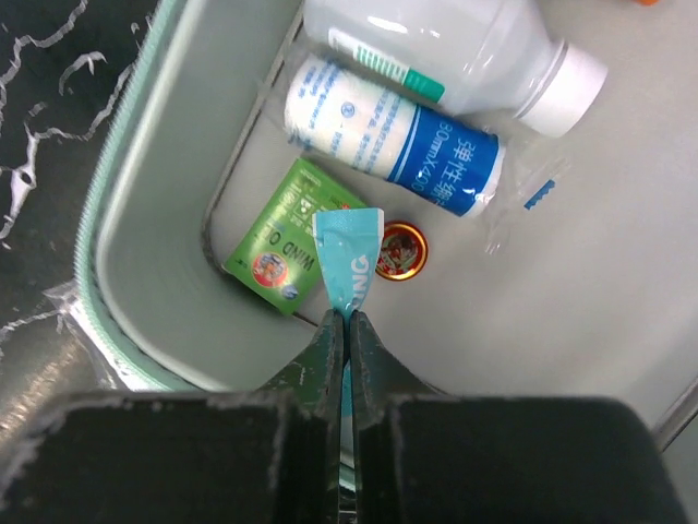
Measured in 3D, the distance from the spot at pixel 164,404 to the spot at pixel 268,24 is 13.5 centimetres.
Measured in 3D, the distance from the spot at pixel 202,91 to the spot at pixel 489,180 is 9.9 centimetres.
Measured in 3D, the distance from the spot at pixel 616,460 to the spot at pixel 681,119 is 18.9 centimetres.
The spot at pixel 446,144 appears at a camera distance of 15.1 centimetres.
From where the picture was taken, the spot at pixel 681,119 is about 16.7 centimetres away.
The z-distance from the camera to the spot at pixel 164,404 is 3.4 centimetres.
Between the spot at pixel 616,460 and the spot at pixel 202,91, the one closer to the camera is the spot at pixel 616,460.
